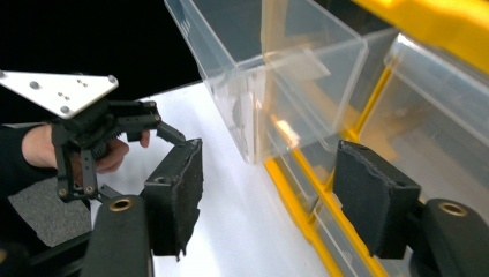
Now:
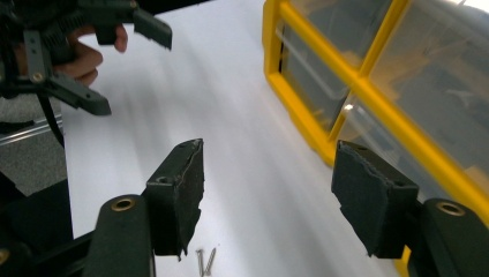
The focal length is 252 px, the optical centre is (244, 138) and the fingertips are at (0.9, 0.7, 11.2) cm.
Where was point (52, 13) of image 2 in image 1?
[100, 134]
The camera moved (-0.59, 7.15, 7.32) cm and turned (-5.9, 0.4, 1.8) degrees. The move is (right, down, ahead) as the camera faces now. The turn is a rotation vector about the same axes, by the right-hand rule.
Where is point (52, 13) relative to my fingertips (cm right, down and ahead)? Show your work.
In image 1: (100, 134)
Lens distortion: small
Without the rotation = (100, 134) rotated by (5.9, -0.4, -1.8) degrees = (96, 112)
Shift in y = 112 − 13 = 99 px
Pixels from centre = 112 − 138 = -26 px
Depth = (focal length × move down − pixels from centre × move ahead) / shift = (252 × 7.15 − (-26) × 7.32) / 99 = (1801.8 − (-190.32)) / 99 = 1992.12 / 99 = 20.1 cm
Right of the camera ≈ -15.5 cm
Down from the camera ≈ -10.1 cm
From the fingertips = (right, down, depth) − fingertips = (-15.5, -10.1, 20.1) − (0.9, 0.7, 11.2) = (-16.4, -10.8, 8.9) cm
Would closing now pinch that exact spot? no
